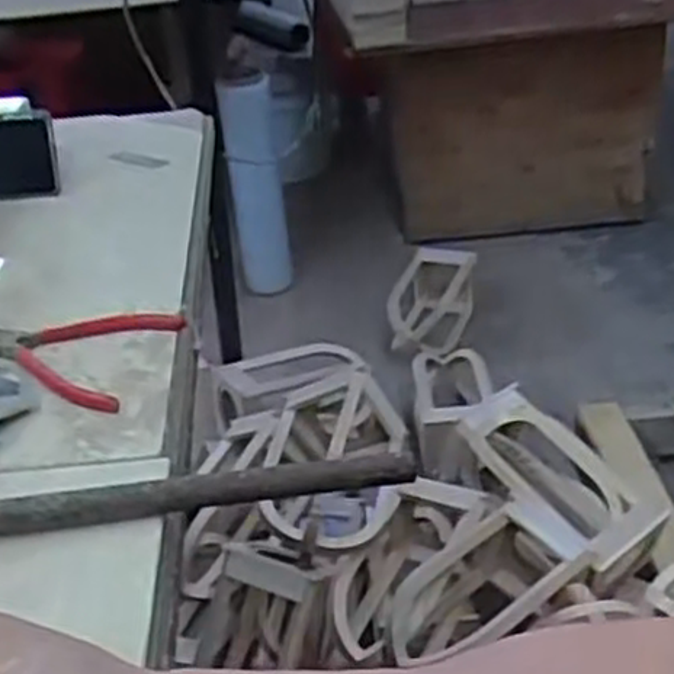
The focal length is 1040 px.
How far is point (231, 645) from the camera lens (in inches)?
53.64

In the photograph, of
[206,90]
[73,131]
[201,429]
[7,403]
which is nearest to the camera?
[7,403]

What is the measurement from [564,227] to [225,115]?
2.548 ft

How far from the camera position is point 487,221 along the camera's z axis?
7.525ft

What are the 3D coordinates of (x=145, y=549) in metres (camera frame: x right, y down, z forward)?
(-0.107, 0.120, 0.579)

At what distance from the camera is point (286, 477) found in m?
0.60

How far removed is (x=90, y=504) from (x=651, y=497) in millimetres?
825

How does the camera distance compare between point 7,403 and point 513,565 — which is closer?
point 7,403

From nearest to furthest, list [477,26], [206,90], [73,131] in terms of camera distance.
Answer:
1. [73,131]
2. [477,26]
3. [206,90]

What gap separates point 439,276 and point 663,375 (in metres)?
0.47

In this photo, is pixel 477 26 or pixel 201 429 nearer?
pixel 201 429

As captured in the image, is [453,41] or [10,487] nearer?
[10,487]

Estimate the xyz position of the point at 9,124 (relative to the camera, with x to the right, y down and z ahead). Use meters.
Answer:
(-0.307, -0.199, 0.984)

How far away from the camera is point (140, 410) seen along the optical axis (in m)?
0.69

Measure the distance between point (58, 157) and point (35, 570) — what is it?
559 mm

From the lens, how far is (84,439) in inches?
26.46

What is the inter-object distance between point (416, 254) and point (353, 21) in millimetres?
465

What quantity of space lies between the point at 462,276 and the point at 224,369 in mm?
630

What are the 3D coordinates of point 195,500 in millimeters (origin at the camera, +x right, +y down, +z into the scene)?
(-82, 95, 597)

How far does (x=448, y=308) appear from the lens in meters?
2.05

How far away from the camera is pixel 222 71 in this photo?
210.9 cm

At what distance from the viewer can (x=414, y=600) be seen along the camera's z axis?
114.8 centimetres

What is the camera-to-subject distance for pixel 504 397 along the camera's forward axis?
4.632 ft
